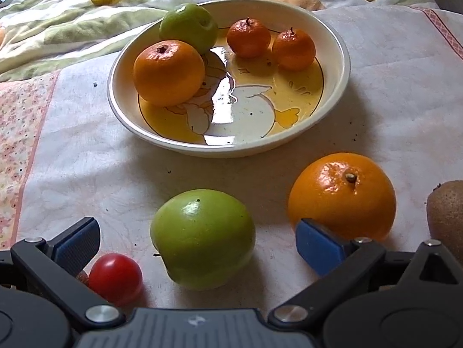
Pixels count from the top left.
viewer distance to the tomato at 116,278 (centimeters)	16.7
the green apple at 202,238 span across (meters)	0.050
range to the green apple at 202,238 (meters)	0.149
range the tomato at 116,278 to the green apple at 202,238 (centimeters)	6.1
